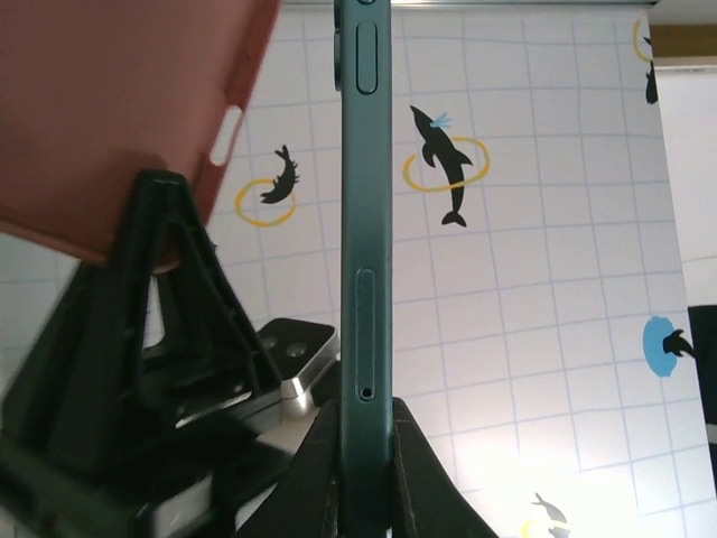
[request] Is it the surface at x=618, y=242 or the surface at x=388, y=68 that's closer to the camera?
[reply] The surface at x=388, y=68
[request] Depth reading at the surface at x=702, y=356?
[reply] 0.721 m
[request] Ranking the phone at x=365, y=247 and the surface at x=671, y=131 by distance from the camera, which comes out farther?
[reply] The surface at x=671, y=131
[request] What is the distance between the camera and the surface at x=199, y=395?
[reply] 0.131 m
